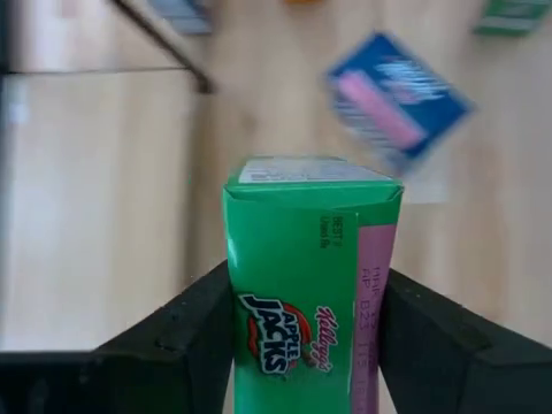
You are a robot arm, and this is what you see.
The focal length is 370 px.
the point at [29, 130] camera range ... 35.6 cm.
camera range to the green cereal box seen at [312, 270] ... 8.2 cm.
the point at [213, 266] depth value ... 35.8 cm.
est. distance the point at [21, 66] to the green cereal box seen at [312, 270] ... 47.9 cm.
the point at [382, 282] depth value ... 8.5 cm.
